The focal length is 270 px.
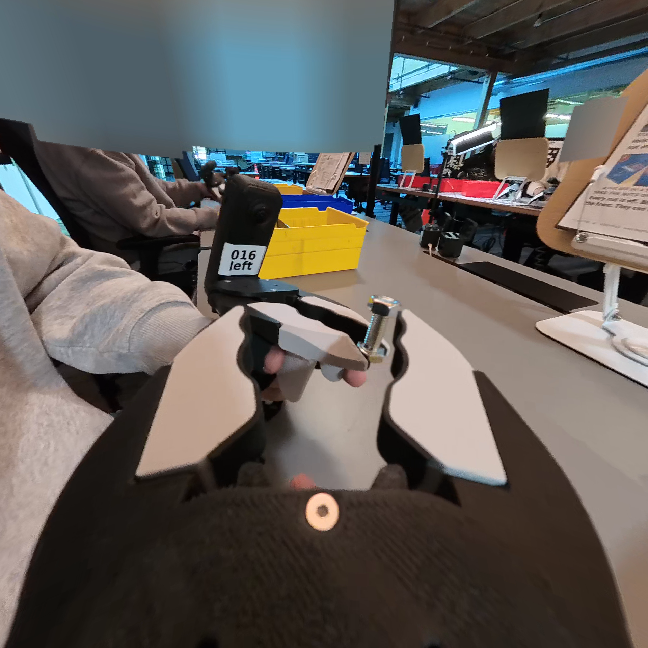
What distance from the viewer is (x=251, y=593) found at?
0.135ft

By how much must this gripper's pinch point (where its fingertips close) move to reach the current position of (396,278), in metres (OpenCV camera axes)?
(0.157, -0.092, 0.441)

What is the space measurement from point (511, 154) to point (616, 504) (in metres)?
2.18

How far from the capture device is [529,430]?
72 mm

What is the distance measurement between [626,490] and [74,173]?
46.77 inches

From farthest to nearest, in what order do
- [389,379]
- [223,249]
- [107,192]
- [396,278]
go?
[107,192], [396,278], [389,379], [223,249]

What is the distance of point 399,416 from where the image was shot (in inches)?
2.94

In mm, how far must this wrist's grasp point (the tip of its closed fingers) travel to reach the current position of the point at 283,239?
402

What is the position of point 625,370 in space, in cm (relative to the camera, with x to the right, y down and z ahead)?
(37.0, 5.6, 33.3)

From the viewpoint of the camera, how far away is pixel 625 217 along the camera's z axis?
307mm

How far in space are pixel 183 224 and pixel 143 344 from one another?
0.81 meters

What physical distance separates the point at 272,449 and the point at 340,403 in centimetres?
8.1

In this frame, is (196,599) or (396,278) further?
(396,278)

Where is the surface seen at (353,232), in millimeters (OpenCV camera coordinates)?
(61, -189, 558)

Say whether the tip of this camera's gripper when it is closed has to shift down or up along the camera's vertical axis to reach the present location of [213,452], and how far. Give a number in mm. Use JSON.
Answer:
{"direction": "down", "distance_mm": 37}

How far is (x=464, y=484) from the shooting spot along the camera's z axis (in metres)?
0.06

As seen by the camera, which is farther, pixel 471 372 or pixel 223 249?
pixel 223 249

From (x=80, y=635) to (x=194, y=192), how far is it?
4.452 feet

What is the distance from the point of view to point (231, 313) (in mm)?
119

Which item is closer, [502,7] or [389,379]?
[389,379]

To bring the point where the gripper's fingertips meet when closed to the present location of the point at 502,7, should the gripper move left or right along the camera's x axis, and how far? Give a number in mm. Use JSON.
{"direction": "right", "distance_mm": 3105}

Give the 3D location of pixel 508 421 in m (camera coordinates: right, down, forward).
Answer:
(0.050, 0.026, 0.074)

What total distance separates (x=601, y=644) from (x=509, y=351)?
38.6 centimetres

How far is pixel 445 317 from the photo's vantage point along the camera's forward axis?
1.452 ft

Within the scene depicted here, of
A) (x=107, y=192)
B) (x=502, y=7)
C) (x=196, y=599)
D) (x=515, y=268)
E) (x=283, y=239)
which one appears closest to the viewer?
(x=196, y=599)

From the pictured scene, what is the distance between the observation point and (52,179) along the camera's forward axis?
0.76 m

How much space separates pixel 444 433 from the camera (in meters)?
0.07
